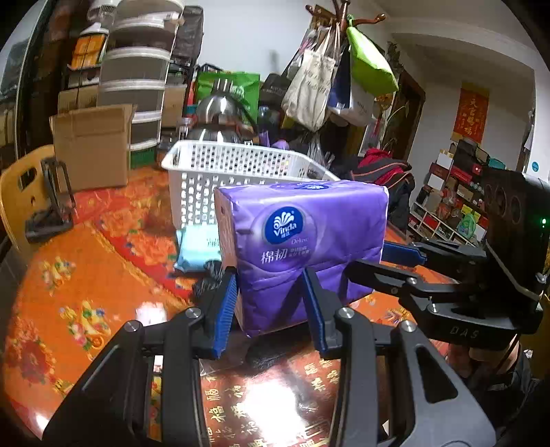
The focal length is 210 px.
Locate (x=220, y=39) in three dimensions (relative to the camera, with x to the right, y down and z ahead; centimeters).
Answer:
(-35.8, -131.8, 111.0)

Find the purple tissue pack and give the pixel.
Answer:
[303, 248]

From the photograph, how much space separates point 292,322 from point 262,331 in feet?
0.067

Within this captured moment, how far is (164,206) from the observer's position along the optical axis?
1.408 feet

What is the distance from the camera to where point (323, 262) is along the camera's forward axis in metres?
0.125

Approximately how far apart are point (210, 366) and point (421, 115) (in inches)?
166.92

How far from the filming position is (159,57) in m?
0.434

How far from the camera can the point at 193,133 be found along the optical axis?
0.519 m

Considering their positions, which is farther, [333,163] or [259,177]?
[333,163]

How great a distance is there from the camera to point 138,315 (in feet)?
0.545

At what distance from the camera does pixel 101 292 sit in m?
0.196

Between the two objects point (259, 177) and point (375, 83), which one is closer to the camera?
point (259, 177)

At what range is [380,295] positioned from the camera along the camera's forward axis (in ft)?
1.006

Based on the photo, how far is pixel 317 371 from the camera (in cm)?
18.1

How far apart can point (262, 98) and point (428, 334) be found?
4.870 feet

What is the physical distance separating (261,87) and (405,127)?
8.502ft

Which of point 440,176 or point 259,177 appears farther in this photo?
point 440,176

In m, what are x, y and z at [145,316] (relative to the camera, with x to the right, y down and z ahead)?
(-0.121, 0.096, 0.167)
